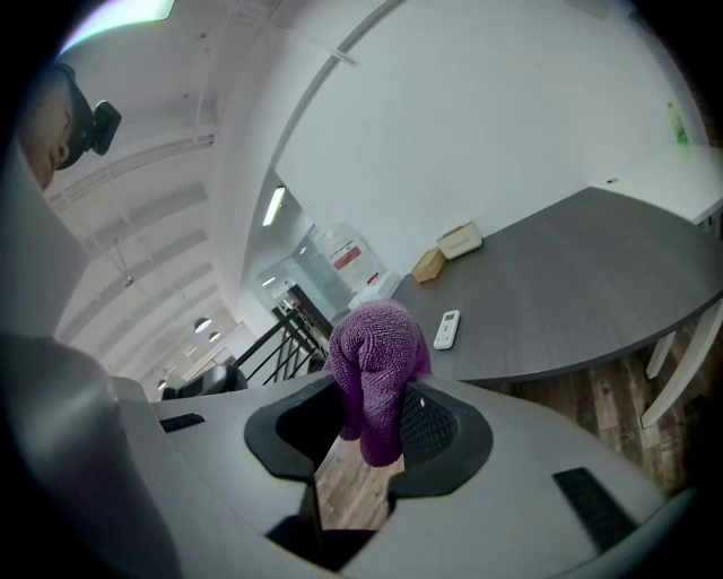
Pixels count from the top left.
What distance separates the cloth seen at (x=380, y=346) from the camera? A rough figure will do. Roughly 3 inches.
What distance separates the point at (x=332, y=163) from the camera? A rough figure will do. Roughly 38 inches.
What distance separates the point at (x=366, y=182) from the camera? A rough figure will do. Roughly 37 inches.
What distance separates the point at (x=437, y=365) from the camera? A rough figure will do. Roughly 14 inches.
